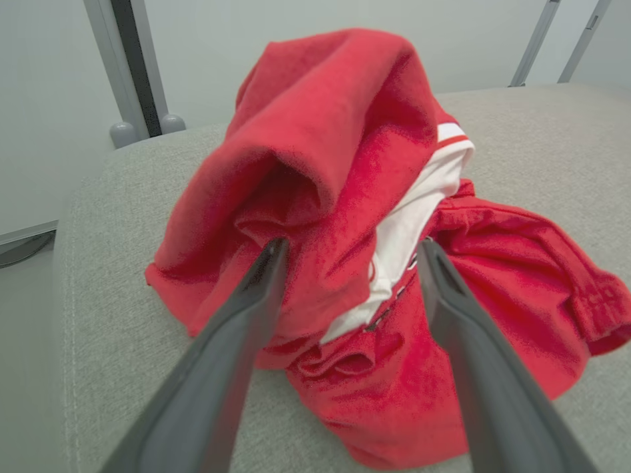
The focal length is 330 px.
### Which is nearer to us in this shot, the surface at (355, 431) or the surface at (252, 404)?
The surface at (355, 431), by the look of it.

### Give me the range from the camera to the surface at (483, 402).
Roughly 58 mm from the viewpoint.

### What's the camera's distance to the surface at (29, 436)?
It's 464 mm away.

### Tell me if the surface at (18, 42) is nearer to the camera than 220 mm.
No.

